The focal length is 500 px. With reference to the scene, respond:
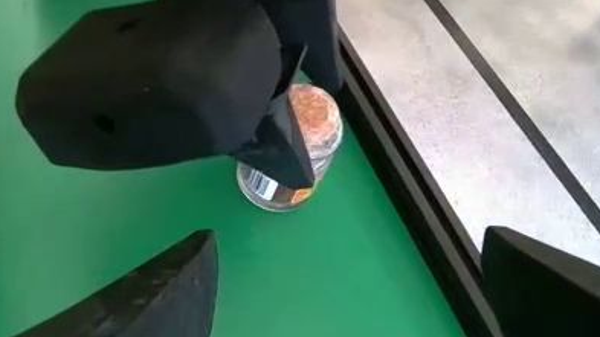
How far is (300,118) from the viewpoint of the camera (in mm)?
215

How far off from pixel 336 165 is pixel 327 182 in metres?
0.01

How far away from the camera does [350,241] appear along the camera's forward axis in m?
0.26

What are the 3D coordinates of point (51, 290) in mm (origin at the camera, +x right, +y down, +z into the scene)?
(-105, 51, 206)

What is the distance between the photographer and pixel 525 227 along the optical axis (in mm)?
1393

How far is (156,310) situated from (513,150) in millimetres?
1630

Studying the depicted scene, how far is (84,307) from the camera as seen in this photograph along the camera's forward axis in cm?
6.9

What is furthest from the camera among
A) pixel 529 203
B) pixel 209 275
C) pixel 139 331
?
pixel 529 203

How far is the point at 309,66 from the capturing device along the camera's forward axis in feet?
0.83

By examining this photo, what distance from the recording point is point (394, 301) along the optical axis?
248mm

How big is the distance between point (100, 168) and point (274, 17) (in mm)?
130

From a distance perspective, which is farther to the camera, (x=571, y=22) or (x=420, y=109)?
(x=571, y=22)

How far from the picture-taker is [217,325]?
218 mm

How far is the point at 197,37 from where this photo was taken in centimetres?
11.8

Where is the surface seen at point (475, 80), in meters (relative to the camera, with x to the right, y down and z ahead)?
(0.594, -0.300, 1.680)

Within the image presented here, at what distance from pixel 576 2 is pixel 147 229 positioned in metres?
2.44

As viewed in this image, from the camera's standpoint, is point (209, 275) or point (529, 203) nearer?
point (209, 275)

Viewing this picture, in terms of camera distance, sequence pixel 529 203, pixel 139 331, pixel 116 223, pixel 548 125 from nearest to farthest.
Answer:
pixel 139 331 → pixel 116 223 → pixel 529 203 → pixel 548 125

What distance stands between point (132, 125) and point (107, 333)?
74 mm

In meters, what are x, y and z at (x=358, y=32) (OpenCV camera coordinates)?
(0.191, -0.449, 1.643)

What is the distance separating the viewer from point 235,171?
0.26 metres

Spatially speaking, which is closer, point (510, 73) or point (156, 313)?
point (156, 313)

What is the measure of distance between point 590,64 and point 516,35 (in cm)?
31.9
